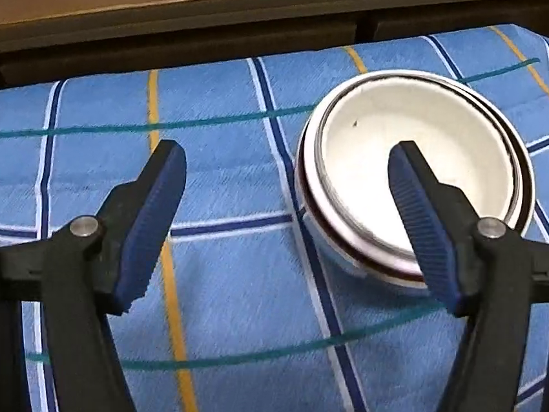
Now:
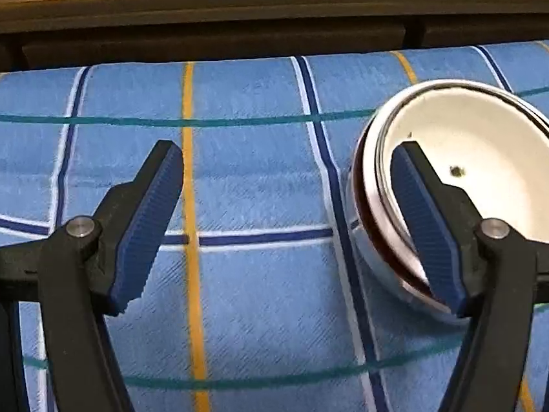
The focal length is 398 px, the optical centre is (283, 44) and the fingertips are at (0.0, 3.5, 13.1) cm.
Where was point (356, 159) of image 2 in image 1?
[300, 147]
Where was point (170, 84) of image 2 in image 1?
[136, 92]
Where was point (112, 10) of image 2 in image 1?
[79, 27]
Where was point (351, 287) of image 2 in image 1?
[311, 268]
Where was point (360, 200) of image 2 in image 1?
[304, 185]
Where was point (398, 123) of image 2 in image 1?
[338, 112]
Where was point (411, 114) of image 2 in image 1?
[355, 103]
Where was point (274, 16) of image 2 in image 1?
[230, 22]
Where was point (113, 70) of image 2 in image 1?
[84, 82]
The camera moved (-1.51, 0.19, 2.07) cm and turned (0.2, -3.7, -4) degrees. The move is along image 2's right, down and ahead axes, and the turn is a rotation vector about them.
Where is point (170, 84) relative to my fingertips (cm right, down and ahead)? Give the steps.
Match in image 1: (136, 92)
Lens distortion: small
With the camera's turn undone = (136, 92) rotated by (-0.2, 3.7, 4) degrees = (162, 83)
Shift in x = 162 - 170 = -8 px, too small to triangulate
Depth ~ 26.6 cm
Right of the camera ~ -7.8 cm
Down from the camera ~ 2.8 cm
From the fingertips = (right, down, depth) - fingertips = (-7.8, 2.8, 26.6) - (0.0, 3.5, 13.1) = (-7.8, -0.7, 13.5) cm
If I closed now, would that point be between the fingertips? no
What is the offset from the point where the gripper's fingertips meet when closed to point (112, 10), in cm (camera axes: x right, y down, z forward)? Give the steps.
Match in image 1: (79, 27)
Lens distortion: too large to triangulate
Depth ~ 27.2 cm
Right of the camera ~ -12.6 cm
Down from the camera ~ -2.5 cm
From the fingertips = (right, down, depth) - fingertips = (-12.6, -2.5, 27.2) - (0.0, 3.5, 13.1) = (-12.6, -6.0, 14.1) cm
If I closed now, would that point be between the fingertips? no
